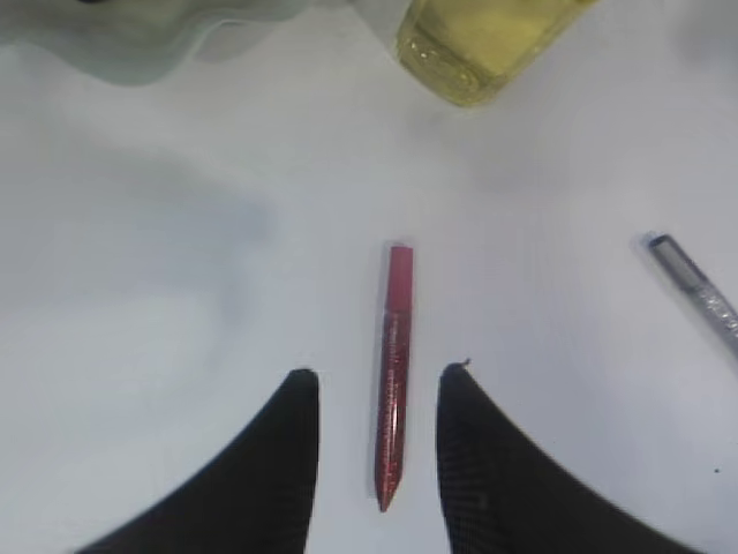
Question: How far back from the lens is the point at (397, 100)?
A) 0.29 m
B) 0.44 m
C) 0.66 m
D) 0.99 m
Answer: A) 0.29 m

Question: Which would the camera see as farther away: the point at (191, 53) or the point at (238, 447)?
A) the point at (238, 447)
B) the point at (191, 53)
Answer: B) the point at (191, 53)

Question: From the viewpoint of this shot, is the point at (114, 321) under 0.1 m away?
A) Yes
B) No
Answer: B) No

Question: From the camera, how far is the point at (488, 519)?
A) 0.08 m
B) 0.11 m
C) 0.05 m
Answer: A) 0.08 m

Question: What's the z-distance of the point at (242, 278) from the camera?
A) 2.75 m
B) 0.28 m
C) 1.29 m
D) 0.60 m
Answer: B) 0.28 m

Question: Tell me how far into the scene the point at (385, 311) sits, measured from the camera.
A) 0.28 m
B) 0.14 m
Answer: A) 0.28 m

